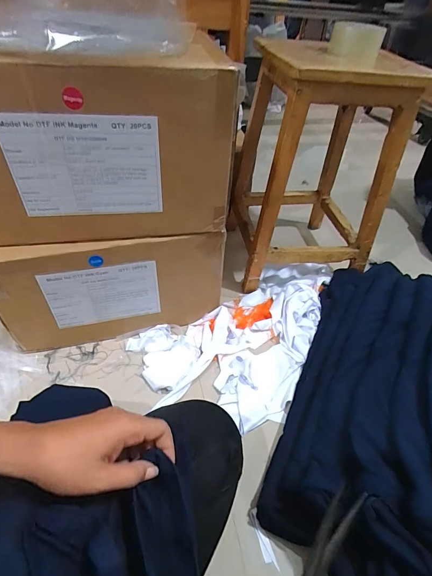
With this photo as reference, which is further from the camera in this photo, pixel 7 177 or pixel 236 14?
pixel 236 14

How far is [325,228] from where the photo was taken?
3.614 ft

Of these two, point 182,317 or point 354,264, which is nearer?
point 182,317

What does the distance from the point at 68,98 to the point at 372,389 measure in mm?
626

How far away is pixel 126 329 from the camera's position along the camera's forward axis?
721mm

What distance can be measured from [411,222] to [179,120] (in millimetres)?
1107

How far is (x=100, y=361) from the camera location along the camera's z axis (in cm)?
69.0

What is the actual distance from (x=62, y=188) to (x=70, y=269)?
0.14m

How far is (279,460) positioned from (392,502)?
7.19 inches

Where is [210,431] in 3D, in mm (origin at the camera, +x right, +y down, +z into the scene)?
(-8, 202, 441)

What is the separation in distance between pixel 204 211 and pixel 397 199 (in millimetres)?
1164

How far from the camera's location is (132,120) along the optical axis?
44.3 cm

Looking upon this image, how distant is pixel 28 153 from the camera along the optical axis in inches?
17.43

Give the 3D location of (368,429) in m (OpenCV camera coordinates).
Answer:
(0.236, 0.220, 0.484)

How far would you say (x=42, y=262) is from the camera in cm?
54.4

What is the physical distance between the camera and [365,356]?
1.959 ft

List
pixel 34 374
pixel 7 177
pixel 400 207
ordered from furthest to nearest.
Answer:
pixel 400 207 → pixel 34 374 → pixel 7 177

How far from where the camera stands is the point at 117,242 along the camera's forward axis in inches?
22.59

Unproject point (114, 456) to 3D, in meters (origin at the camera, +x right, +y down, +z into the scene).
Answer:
(-0.105, 0.174, 0.325)

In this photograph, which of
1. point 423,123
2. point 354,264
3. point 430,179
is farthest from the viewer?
point 423,123

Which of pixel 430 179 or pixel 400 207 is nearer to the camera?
pixel 430 179

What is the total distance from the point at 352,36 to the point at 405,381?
643mm

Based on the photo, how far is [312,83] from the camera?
0.54 metres
